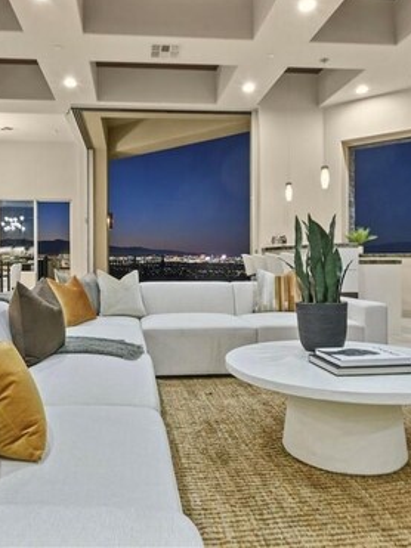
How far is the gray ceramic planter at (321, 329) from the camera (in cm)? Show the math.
Endpoints: (297, 326), (347, 326)
Real span ≈ 24.3 cm
Span in pixels = 347 - 297 = 50 px
Focal length ≈ 460 px
Depth = focal length * real span / span in pixels = 460 * 24.3 / 50 = 223.6 cm
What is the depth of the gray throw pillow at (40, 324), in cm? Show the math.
Endpoints: (17, 283), (32, 366)
Real span ≈ 40.8 cm
Span in pixels = sqrt((32 - 17)^2 + (366 - 283)^2) = 84 px
Depth = focal length * real span / span in pixels = 460 * 40.8 / 84 = 223.4 cm
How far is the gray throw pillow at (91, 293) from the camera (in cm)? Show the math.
Endpoints: (81, 275), (98, 313)
Real span ≈ 34.7 cm
Span in pixels = sqrt((98 - 81)^2 + (313 - 275)^2) = 42 px
Depth = focal length * real span / span in pixels = 460 * 34.7 / 42 = 380.0 cm
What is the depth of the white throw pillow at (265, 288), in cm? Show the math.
Endpoints: (265, 270), (265, 311)
Real span ≈ 35.9 cm
Span in pixels = 311 - 270 = 41 px
Depth = focal length * real span / span in pixels = 460 * 35.9 / 41 = 402.8 cm
